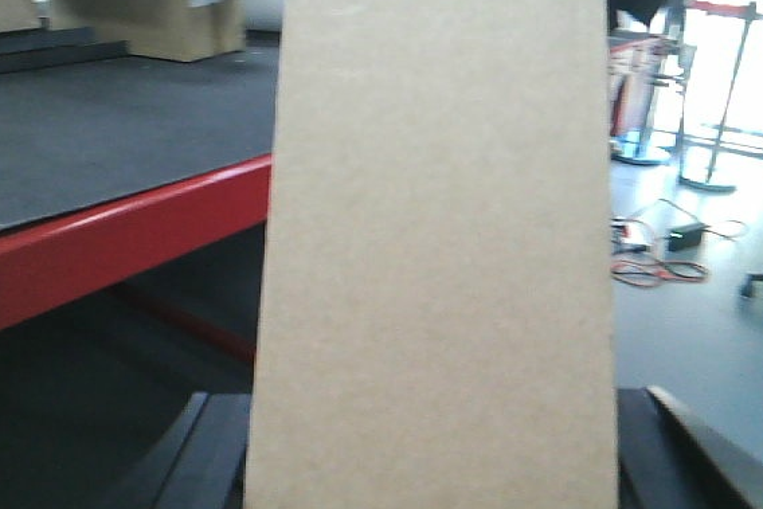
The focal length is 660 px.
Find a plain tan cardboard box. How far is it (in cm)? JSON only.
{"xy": [437, 277], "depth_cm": 8.5}
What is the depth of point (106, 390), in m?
1.749
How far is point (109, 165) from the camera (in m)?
0.954
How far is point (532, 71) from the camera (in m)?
0.089
